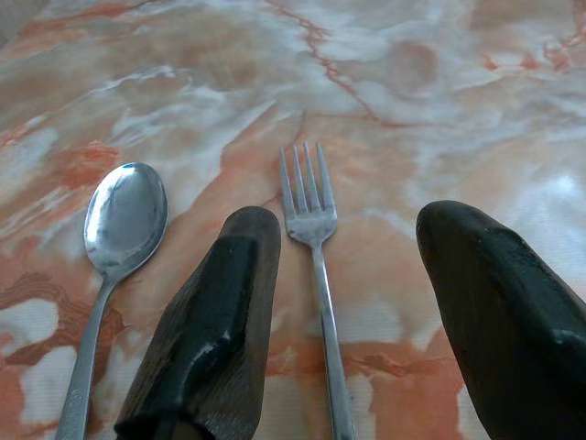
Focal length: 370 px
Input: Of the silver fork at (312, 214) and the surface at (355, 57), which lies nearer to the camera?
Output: The silver fork at (312, 214)
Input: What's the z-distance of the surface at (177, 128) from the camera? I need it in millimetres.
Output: Around 235 mm
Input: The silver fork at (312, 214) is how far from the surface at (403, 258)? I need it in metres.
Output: Around 0.045 m
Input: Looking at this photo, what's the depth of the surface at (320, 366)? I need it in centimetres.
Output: Around 12.8 cm
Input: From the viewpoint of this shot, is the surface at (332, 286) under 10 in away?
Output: Yes
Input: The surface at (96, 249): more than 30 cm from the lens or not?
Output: No
